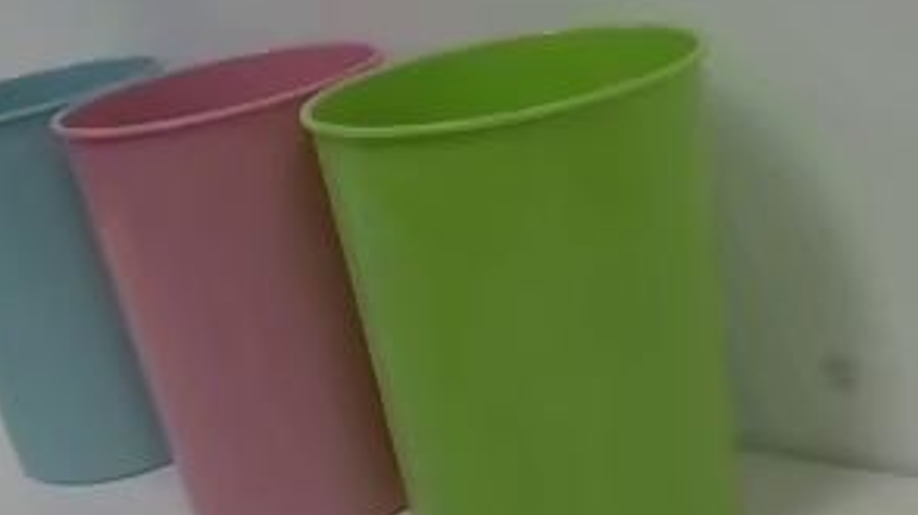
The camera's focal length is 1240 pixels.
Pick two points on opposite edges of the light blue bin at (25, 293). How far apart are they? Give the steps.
Actual size ≈ 25.1 cm
Endpoints: (21, 76), (30, 472)
Apparent size = sqrt((30 - 21)^2 + (472 - 76)^2) = 396 px
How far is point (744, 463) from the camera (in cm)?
61.4
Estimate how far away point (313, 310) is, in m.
0.573
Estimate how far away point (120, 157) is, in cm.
54.1
